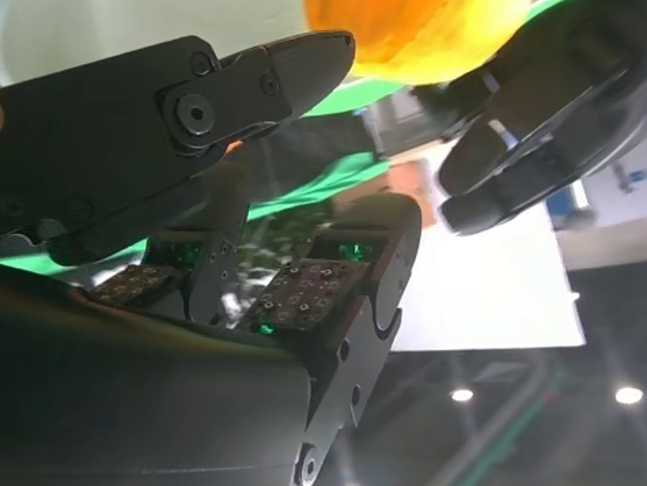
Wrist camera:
Find the difference in distance from the camera, the spot at pixel (377, 183) versus the spot at pixel (355, 101).
Subtracting the depth of the spot at pixel (355, 101) from that of the spot at pixel (377, 183) gives 1.73 meters.
Given the spot at pixel (631, 308) and the spot at pixel (427, 162), return the one closer to the camera.
Of the two, the spot at pixel (631, 308) and the spot at pixel (427, 162), the one nearest the camera is the spot at pixel (427, 162).
between the spot at pixel (344, 101) and the spot at pixel (616, 198) which is further from camera
Of the spot at pixel (344, 101) and the spot at pixel (616, 198), the more remote from the camera is the spot at pixel (616, 198).
I need the actual distance from the spot at pixel (616, 198) to the spot at pixel (424, 448), not the on-screen one.
The spot at pixel (616, 198) and the spot at pixel (424, 448) sit about 2.62 meters from each other.
What's the straight distance from the spot at pixel (631, 308) over to the spot at pixel (377, 183)?
The spot at pixel (631, 308) and the spot at pixel (377, 183) are 3.61 meters apart.
